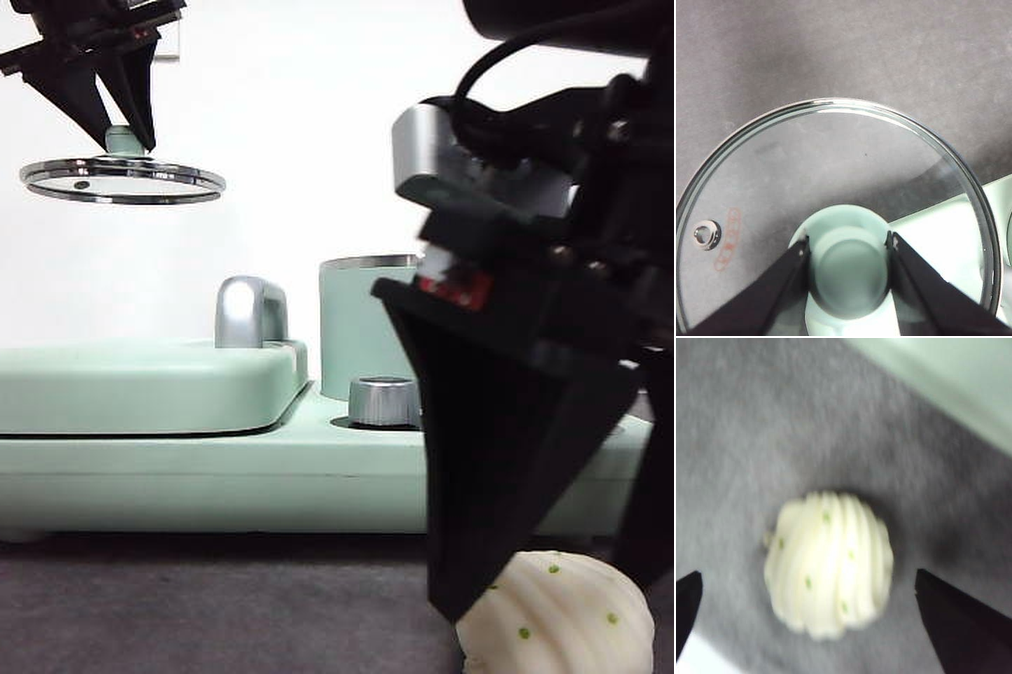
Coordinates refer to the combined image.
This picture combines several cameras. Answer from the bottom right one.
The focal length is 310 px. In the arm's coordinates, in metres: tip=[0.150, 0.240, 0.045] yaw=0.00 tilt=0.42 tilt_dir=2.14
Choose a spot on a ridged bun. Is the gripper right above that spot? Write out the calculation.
Ridged bun: pixel (828, 563)
Where the gripper would land: (810, 580)
Gap right in the image: about 0.009 m
Gap up in the image: about 0.009 m
Image right, in the arm's axes = (cos(yaw), sin(yaw)) = (cos(0.00), sin(0.00)) = (1.000, 0.000)
Image up, in the arm's axes = (-sin(yaw), cos(yaw)) = (0.000, 1.000)
Move = gap right * image right + gap up * image up = 0.009 * (1.000, 0.000) + 0.009 * (0.000, 1.000) = (0.009, 0.009) m
New position = tip + move = (0.150, 0.240) + (0.009, 0.009) = (0.159, 0.249) m
Length of the move = sqrt(0.009^2 + 0.009^2) = 0.013 m
Lined up (within 0.02 m)? 0.013 < 0.02, so yes
